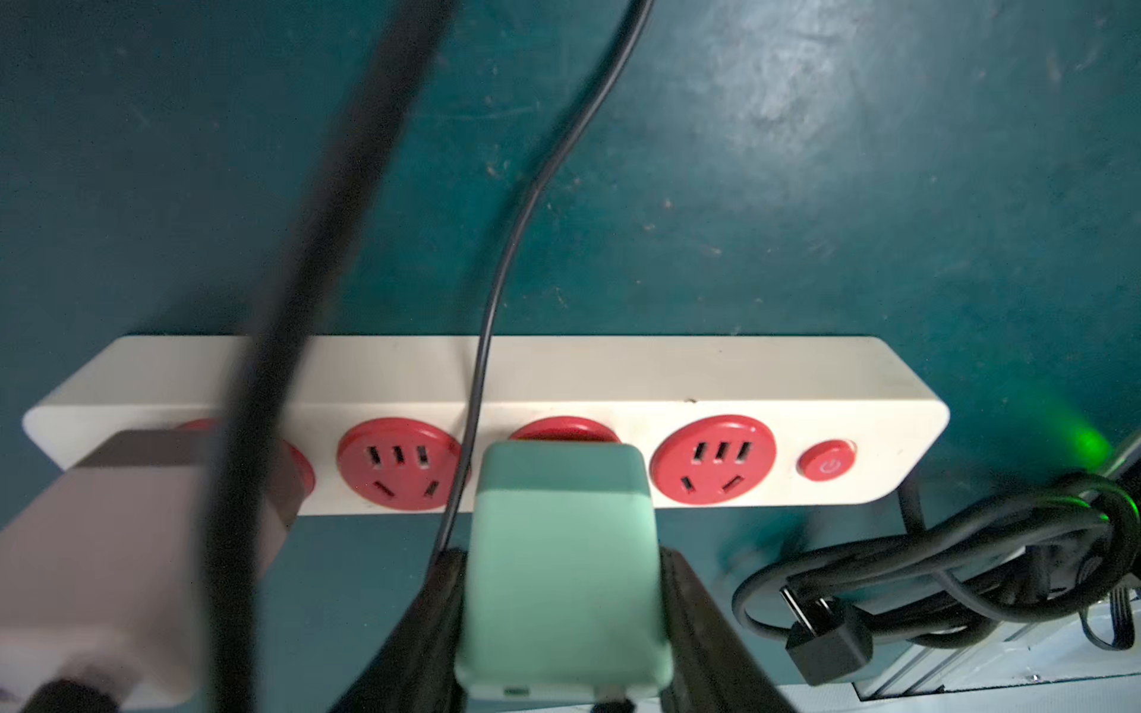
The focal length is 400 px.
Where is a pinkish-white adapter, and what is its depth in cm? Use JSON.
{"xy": [117, 555], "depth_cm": 7.1}
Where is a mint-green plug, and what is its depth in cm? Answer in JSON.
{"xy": [559, 524], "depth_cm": 8.6}
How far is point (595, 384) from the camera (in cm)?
10.9
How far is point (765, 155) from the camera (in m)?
0.10
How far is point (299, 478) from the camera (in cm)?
10.4
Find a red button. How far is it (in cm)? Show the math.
Position in the image: (826, 461)
Edge pixels: (798, 470), (856, 451)
Apparent size = √((856 − 798)² + (470 − 451)²) = 61 px
True size ≈ 1.7 cm
Distance from the camera = focal length × true size ÷ apparent size = 400 × 1.7 ÷ 61 = 11.1 cm
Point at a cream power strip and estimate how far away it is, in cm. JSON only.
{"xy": [617, 377], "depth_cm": 11.1}
